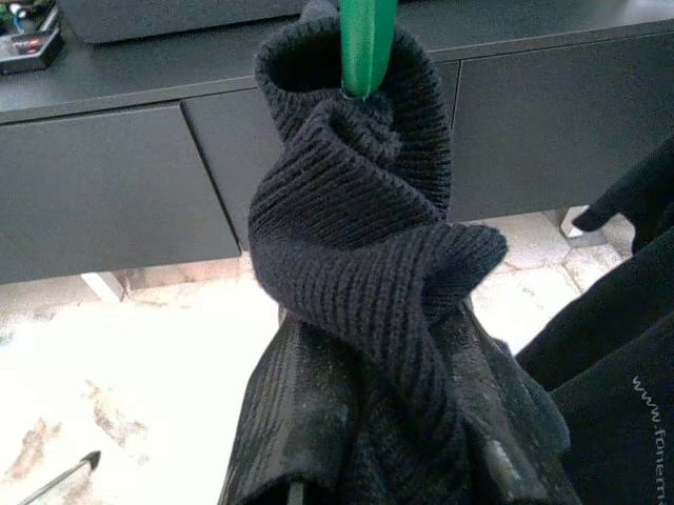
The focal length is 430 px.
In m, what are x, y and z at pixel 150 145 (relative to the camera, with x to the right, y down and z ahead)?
(-0.261, -0.146, 0.581)

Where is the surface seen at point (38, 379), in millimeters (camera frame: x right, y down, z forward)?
(-634, 268, 890)

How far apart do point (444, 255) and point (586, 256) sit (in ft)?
3.53

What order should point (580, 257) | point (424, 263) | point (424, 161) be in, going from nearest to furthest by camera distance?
point (424, 263), point (424, 161), point (580, 257)

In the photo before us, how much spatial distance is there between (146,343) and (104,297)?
16.0cm

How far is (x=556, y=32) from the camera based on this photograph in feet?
1.68

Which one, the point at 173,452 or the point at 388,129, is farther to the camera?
the point at 173,452

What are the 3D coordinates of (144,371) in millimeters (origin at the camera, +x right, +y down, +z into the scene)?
(-405, 249, 878)

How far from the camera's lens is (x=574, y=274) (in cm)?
95.4

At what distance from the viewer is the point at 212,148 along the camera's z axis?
595 mm

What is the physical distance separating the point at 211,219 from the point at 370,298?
69.1 centimetres

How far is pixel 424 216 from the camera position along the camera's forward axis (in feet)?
0.24

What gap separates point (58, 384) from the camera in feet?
2.88

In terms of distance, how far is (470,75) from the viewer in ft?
1.76

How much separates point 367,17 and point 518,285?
0.97 meters

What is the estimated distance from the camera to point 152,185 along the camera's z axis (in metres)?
0.64

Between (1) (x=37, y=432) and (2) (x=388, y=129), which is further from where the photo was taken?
(1) (x=37, y=432)

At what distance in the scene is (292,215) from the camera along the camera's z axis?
0.241 ft

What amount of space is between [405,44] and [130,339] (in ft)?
3.31

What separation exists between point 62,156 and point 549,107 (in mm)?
675

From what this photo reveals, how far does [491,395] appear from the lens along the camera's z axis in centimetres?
6.0

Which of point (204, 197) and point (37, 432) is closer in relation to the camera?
point (204, 197)

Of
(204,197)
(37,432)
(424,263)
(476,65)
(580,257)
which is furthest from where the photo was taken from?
(580,257)
